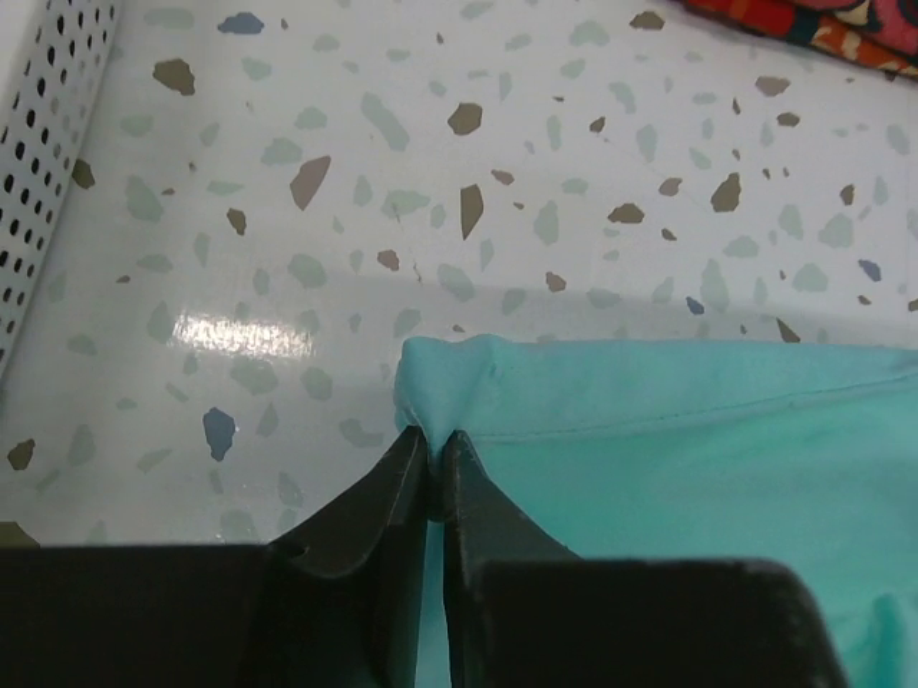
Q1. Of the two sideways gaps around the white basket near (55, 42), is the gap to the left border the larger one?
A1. no

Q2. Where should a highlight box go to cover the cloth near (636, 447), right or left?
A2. right

